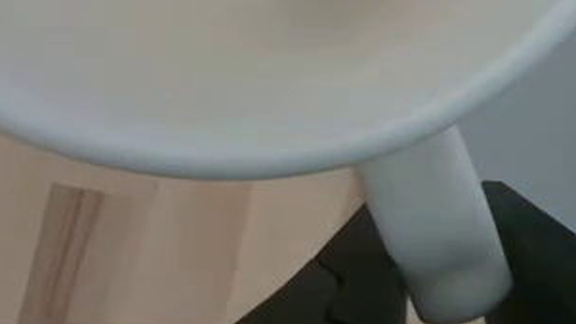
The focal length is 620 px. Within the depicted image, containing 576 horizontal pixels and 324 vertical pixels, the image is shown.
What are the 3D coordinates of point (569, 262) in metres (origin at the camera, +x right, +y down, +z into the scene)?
(0.034, 0.012, 0.072)

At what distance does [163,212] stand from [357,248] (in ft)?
0.749

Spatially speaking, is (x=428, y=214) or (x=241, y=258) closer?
(x=428, y=214)

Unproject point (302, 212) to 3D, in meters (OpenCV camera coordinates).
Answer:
(0.008, 0.024, 0.302)

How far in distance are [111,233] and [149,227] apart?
17 mm

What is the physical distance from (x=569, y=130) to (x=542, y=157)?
2.0cm

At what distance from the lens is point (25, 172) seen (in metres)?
0.294

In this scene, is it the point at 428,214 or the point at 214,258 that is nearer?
the point at 428,214

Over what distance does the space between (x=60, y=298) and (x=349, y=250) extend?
0.250 m

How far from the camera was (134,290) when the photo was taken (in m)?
0.302

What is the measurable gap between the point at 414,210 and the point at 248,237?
22.7cm

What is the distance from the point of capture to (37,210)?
0.972 ft

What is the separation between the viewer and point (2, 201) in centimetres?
29.5

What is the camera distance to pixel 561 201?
30.5 cm

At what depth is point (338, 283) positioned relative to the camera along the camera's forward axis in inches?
2.80

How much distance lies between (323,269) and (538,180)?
0.262m

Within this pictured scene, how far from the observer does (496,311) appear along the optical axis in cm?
8.5

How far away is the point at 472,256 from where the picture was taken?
7.9 centimetres

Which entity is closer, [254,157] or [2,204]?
[254,157]

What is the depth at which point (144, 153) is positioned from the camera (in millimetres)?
65

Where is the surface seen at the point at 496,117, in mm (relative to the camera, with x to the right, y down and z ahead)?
(105, -22, 301)
